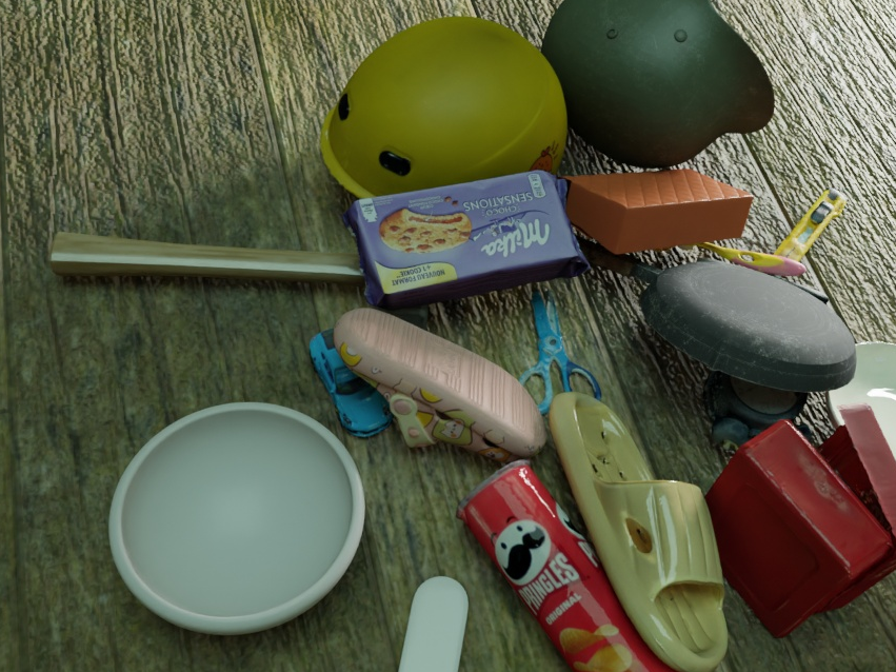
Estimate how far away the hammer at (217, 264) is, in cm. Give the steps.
Opposite edges: (50, 254), (429, 309)
Real size across the line of sight ~ 33.8 cm
Size in the image = sqrt((429 - 50)**2 + (309 - 254)**2) = 383 px
Focal length ~ 970 px
Depth = focal length * real size / size in the image = 970 * 33.8 / 383 = 85.6 cm
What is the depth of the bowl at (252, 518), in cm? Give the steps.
Opposite edges: (109, 518), (365, 518)
Real size across the line of sight ~ 19.1 cm
Size in the image = 365 - 109 = 256 px
Depth = focal length * real size / size in the image = 970 * 19.1 / 256 = 72.4 cm
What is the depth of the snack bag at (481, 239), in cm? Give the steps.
Opposite edges: (360, 263), (571, 223)
Real size across the line of sight ~ 18.6 cm
Size in the image = sqrt((571 - 360)**2 + (263 - 223)**2) = 215 px
Depth = focal length * real size / size in the image = 970 * 18.6 / 215 = 83.9 cm
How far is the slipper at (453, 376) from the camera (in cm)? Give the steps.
Opposite edges: (335, 346), (546, 443)
Real size across the line of sight ~ 19.3 cm
Size in the image = sqrt((546 - 335)**2 + (443 - 346)**2) = 232 px
Depth = focal length * real size / size in the image = 970 * 19.3 / 232 = 80.7 cm
